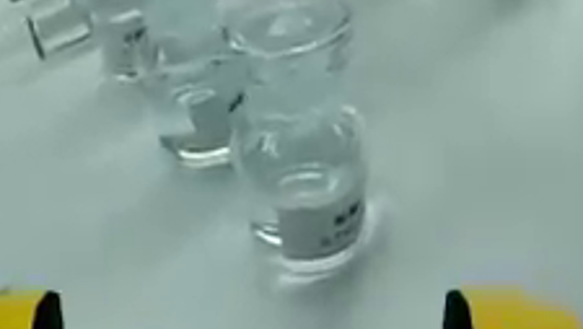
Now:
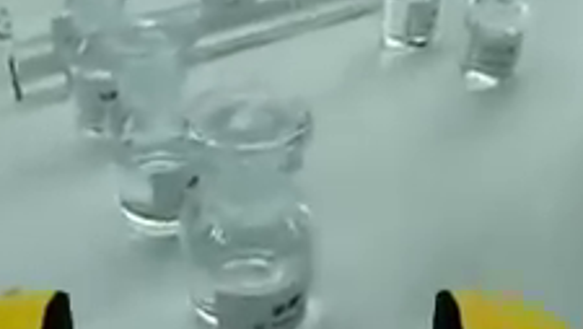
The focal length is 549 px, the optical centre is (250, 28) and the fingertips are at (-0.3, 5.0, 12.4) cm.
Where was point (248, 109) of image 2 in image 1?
[285, 16]
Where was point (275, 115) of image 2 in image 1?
[314, 16]
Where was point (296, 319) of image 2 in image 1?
[358, 227]
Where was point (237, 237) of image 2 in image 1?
[288, 150]
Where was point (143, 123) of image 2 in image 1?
[176, 53]
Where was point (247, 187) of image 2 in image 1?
[295, 94]
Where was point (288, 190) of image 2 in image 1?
[336, 91]
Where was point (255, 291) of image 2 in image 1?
[313, 204]
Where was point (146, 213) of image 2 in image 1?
[188, 147]
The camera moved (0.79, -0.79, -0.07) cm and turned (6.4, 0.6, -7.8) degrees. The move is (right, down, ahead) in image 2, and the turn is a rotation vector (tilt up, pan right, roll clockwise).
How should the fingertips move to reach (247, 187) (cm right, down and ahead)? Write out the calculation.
Match in image 1: (295, 94)
Lens distortion: small
Without the rotation = (295, 94) rotated by (-6.4, -0.6, 7.8) degrees = (276, 162)
Shift in x = 276 - 247 = 29 px
Pixels from centre = 276 - 250 = 26 px
Depth = (focal length * move right - pixels from centre * move ahead) / shift = (549 * 0.79 - 26 * (-0.07)) / 29 = (433.71 - (-1.82)) / 29 = 435.53 / 29 = 15.0 cm
Right of the camera ~ -0.1 cm
Down from the camera ~ 4.5 cm
Offset = (right, down, depth) - fingertips = (-0.1, 4.5, 15.0) - (-0.3, 5.0, 12.4) = (0.2, -0.5, 2.6) cm
Between the fingers? no
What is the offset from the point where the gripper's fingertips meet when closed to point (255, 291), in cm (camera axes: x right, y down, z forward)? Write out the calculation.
Match in image 1: (313, 204)
Lens distortion: too large to triangulate
Depth ~ 15.9 cm
Right of the camera ~ 0.2 cm
Down from the camera ~ 8.3 cm
Offset = (right, down, depth) - fingertips = (0.2, 8.3, 15.9) - (-0.3, 5.0, 12.4) = (0.5, 3.3, 3.5) cm
Between the fingers? no
